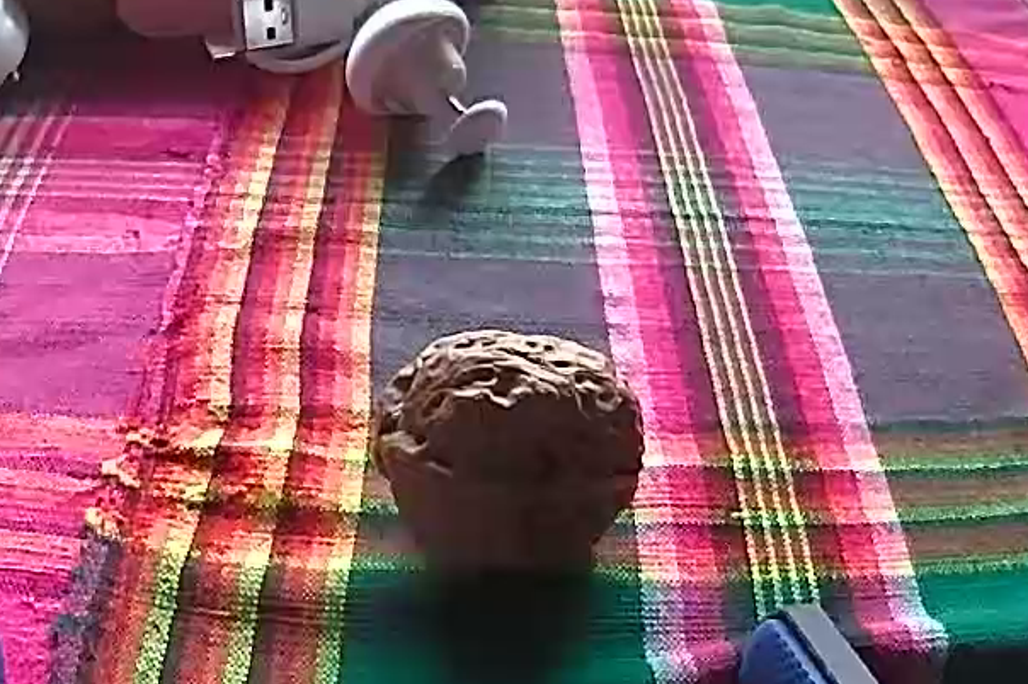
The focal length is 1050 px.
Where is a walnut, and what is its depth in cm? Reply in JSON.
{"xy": [508, 446], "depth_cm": 11.3}
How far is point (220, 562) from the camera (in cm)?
12.9
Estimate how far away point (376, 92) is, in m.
0.187
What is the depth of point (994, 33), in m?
0.236
